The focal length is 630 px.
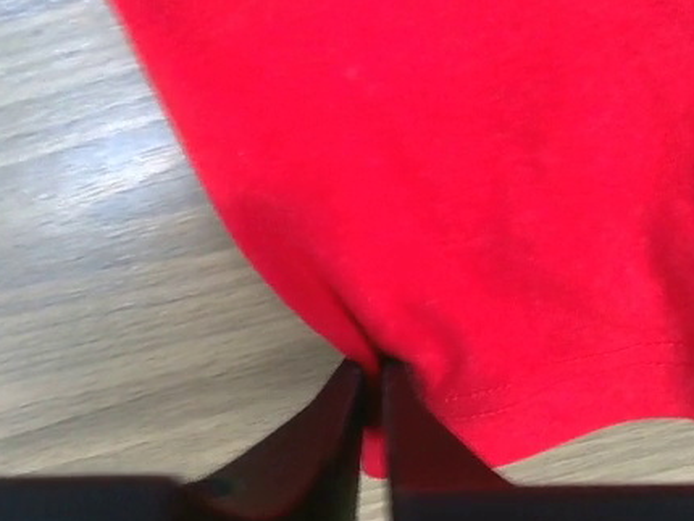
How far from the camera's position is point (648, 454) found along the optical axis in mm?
172

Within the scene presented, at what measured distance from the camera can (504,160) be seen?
121mm

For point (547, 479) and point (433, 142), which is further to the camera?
point (547, 479)

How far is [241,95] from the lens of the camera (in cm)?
11.5

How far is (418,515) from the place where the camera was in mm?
31

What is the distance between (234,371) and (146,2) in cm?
8.1

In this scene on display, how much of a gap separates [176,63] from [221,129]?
1.3cm

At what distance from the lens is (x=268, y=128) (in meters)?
0.117

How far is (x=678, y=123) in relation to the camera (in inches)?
4.68

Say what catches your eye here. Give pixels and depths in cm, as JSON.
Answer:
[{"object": "red cloth", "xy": [523, 139], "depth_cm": 11.9}]

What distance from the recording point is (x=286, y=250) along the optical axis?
12.9 cm

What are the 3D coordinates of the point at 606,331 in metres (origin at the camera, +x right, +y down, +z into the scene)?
(0.060, 0.016, 0.140)

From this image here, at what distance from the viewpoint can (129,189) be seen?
0.126 metres

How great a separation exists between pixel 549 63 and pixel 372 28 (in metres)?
0.033

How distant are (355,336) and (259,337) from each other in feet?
0.076

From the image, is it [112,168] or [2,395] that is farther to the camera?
[2,395]

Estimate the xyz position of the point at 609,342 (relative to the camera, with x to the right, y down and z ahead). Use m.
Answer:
(0.061, 0.019, 0.142)

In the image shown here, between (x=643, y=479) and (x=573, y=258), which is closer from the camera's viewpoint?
(x=573, y=258)
